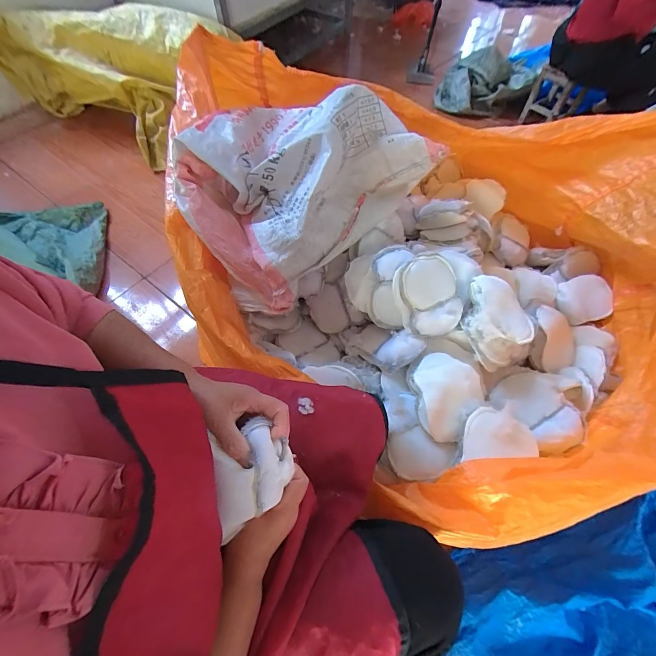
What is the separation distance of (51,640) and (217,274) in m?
0.623

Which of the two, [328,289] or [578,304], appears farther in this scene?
[578,304]

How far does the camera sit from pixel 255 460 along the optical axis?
1.111 feet

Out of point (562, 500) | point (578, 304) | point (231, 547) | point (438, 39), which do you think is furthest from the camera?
point (438, 39)

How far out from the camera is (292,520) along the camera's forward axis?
0.366m

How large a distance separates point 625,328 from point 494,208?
52.7 cm

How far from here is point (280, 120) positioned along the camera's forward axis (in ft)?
2.552

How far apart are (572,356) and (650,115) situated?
1.999 feet

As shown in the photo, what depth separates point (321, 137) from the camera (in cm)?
62.9

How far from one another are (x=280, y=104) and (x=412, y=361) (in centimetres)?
75.9

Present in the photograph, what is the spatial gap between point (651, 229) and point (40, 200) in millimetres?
1948

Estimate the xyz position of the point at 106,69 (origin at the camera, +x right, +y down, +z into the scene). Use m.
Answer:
(-0.842, -0.980, 1.197)

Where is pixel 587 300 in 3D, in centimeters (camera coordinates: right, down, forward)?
(80.4, -8.5, 97.8)

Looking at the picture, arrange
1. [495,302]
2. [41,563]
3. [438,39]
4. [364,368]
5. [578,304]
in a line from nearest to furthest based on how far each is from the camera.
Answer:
1. [41,563]
2. [495,302]
3. [364,368]
4. [578,304]
5. [438,39]

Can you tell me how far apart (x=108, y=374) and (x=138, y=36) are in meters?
1.588

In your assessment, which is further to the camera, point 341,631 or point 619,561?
point 619,561

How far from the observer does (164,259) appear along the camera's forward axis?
3.602ft

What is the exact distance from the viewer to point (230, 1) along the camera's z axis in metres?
1.536

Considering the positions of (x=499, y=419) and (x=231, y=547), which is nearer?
(x=231, y=547)

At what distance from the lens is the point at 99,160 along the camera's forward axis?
1324 mm

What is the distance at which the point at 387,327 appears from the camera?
2.374 ft

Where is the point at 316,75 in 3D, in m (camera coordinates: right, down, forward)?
(-0.030, -0.673, 0.841)

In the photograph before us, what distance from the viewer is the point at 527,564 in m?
0.687
